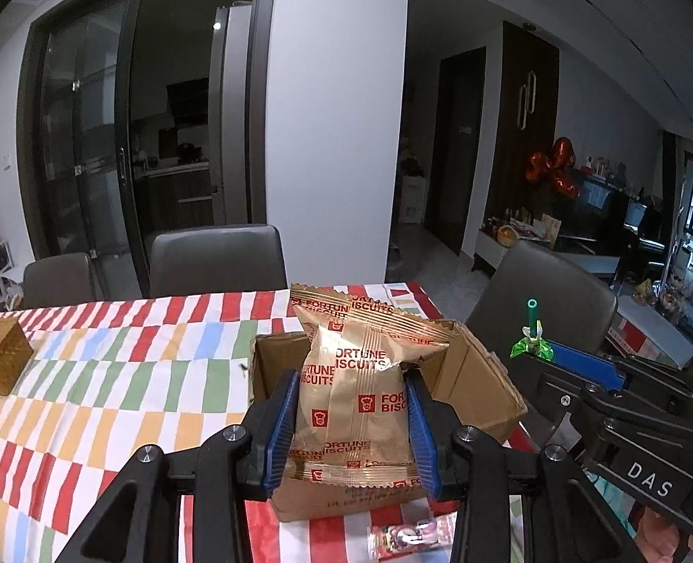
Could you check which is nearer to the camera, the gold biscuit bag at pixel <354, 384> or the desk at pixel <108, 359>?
The gold biscuit bag, by the look of it.

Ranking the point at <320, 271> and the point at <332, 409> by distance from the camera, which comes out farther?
The point at <320, 271> sits farther back.

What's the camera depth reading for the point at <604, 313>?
Close to 49.8 cm.

